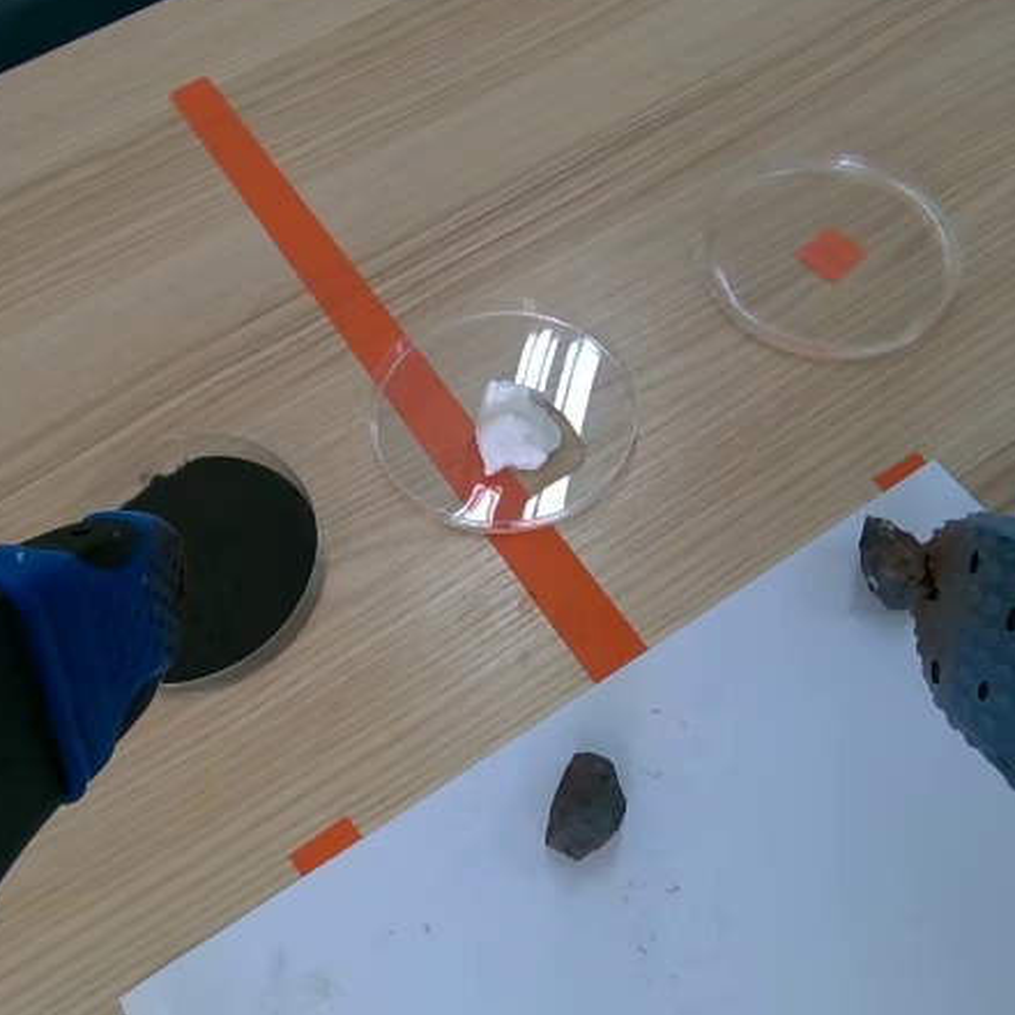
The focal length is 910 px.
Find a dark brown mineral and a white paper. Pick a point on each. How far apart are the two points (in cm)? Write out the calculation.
Dark brown mineral: at (588, 811), depth ≈ 23.6 cm
White paper: at (827, 905), depth ≈ 24.0 cm
Difference in the image plane ≈ 7.0 cm
Depth difference = 24.0 - 23.6 = 0.4 cm
Straight-line distance = √(difference in the image plane² + depth difference²) = √(7.0² + 0.4²) = 7.0 cm
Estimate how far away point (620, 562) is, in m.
0.287
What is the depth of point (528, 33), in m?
0.398
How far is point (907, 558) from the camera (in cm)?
26.0
